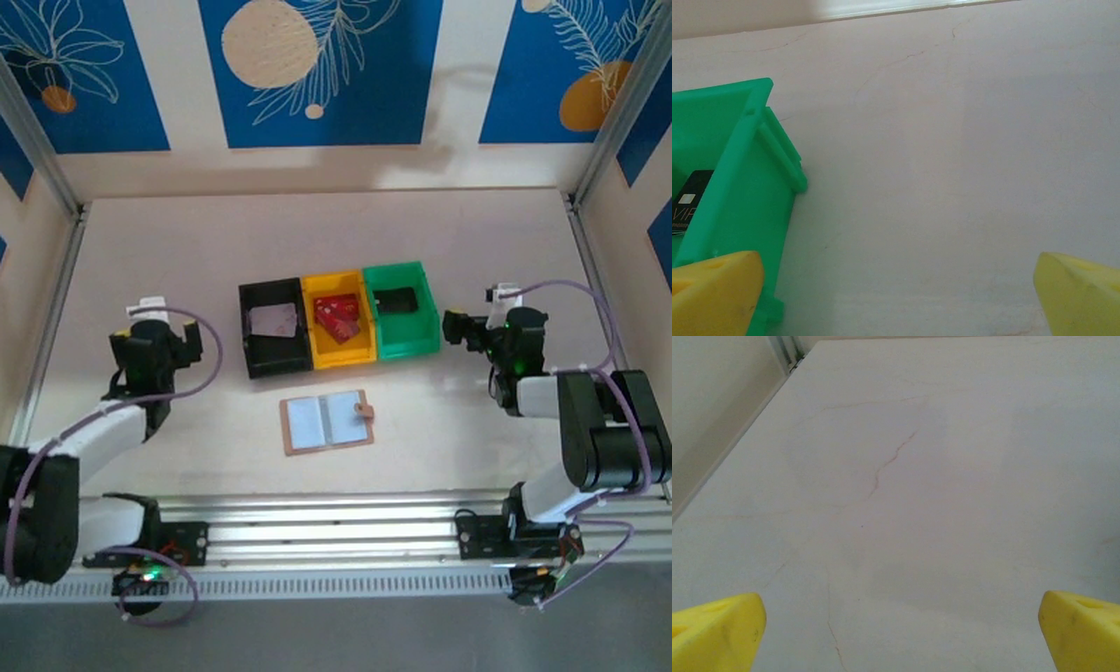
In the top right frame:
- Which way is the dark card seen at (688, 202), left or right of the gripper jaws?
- It's left for the dark card seen at (688, 202).
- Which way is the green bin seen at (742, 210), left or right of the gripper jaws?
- It's left for the green bin seen at (742, 210).
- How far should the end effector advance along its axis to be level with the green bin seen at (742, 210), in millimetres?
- Close to 46 mm.
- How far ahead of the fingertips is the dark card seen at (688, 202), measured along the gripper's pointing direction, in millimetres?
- 102 mm in the pointing direction.
